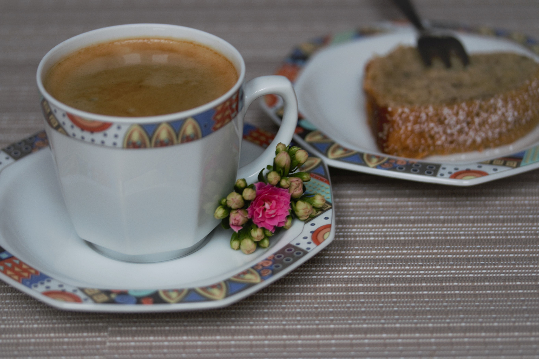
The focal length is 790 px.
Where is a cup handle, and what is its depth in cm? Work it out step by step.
Position in the image: (286, 124)
Opposite edges: (256, 181), (278, 76)
Apparent size = √((278 - 256)² + (181 - 76)²) = 107 px
Actual size ≈ 4.2 cm
Distance = focal length · actual size / apparent size = 790 · 4.2 / 107 = 31.0 cm
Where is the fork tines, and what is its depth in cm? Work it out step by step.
Position in the image: (441, 49)
Opposite edges: (417, 44), (467, 54)
Apparent size = √((467 - 417)² + (54 - 44)²) = 51 px
Actual size ≈ 2.7 cm
Distance = focal length · actual size / apparent size = 790 · 2.7 / 51 = 41.8 cm
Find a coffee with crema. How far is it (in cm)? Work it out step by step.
Position in the image: (141, 77)
Opposite edges: (44, 82), (236, 72)
Apparent size = √((236 - 44)² + (82 - 72)²) = 192 px
Actual size ≈ 7.2 cm
Distance = focal length · actual size / apparent size = 790 · 7.2 / 192 = 29.6 cm
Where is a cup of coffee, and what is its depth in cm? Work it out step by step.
Position in the image: (149, 133)
Opposite edges: (125, 258), (173, 26)
Apparent size = √((173 - 125)² + (258 - 26)²) = 237 px
Actual size ≈ 8.5 cm
Distance = focal length · actual size / apparent size = 790 · 8.5 / 237 = 28.3 cm
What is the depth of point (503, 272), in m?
0.31
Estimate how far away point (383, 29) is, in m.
0.46
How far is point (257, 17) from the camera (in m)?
0.53
